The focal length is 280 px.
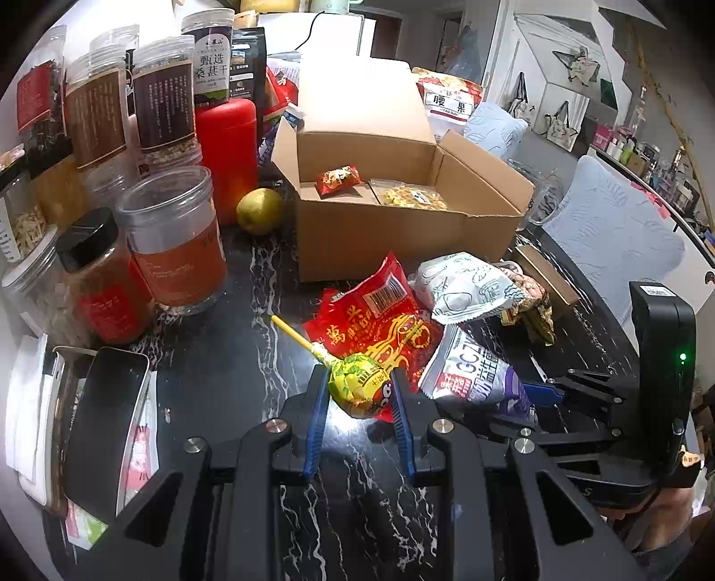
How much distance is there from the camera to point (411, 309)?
201 millimetres

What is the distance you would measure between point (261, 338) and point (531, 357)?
0.257 meters

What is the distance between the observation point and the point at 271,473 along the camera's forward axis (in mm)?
60

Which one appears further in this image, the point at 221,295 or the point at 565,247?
the point at 565,247

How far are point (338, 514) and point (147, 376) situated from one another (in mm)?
169

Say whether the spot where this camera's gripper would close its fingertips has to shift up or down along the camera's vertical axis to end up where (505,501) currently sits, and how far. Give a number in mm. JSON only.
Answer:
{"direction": "down", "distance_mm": 22}

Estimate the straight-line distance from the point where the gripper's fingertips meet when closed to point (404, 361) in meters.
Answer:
0.054

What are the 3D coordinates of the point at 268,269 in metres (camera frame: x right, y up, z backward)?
(-0.089, 0.034, -0.269)

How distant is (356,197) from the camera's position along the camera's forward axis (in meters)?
0.385

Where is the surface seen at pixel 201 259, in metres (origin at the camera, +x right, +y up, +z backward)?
(-0.123, 0.034, -0.192)

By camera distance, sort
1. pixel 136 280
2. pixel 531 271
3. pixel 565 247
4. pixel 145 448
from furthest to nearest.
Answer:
pixel 565 247 → pixel 531 271 → pixel 136 280 → pixel 145 448

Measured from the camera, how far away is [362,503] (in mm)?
139

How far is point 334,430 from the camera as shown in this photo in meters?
0.172

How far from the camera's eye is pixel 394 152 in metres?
0.399

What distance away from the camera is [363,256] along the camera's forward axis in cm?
24.9

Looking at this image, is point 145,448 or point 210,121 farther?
point 210,121

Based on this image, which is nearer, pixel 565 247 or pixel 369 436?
pixel 369 436

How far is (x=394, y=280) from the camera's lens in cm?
19.3

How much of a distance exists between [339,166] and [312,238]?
0.784 feet

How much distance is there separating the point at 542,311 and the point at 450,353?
135 mm

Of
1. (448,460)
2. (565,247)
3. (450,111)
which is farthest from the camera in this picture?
(565,247)

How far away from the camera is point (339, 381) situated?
0.355ft

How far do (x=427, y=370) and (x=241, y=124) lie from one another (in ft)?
0.979

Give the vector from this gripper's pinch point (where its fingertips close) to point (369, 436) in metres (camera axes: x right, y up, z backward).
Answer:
(0.009, -0.057, -0.041)

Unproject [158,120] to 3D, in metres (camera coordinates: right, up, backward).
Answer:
(-0.164, 0.152, -0.145)

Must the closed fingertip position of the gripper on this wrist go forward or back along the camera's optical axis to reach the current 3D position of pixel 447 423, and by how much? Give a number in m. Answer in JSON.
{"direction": "back", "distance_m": 0.052}

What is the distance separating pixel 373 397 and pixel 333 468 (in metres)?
0.090
